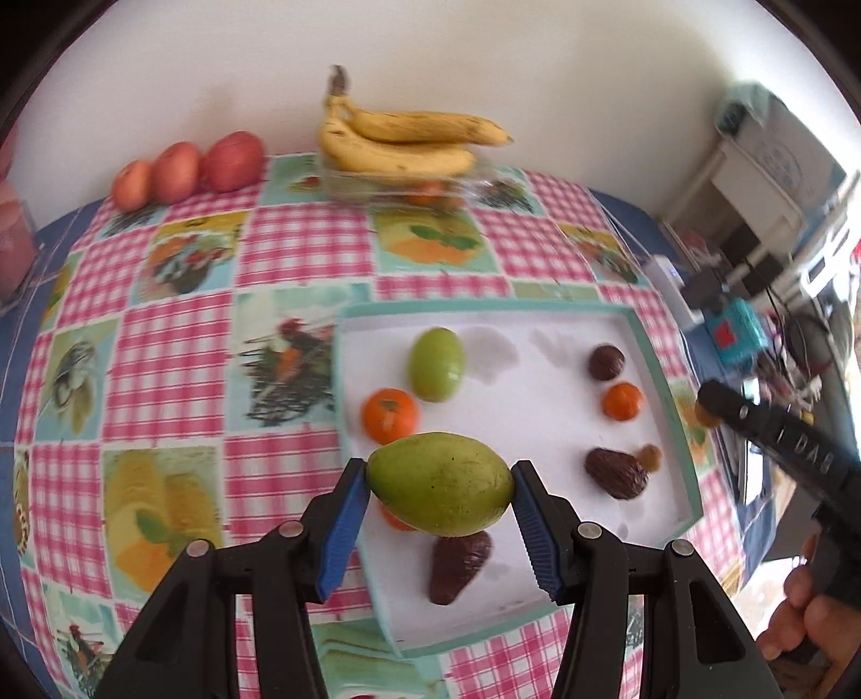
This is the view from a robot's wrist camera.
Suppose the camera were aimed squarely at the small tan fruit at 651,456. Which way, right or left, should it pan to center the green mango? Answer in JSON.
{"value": "left"}

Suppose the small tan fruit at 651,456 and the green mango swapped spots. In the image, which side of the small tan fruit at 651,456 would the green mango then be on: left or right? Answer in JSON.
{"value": "right"}

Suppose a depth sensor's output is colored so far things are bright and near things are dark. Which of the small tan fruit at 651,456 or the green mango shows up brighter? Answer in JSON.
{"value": "the small tan fruit"}

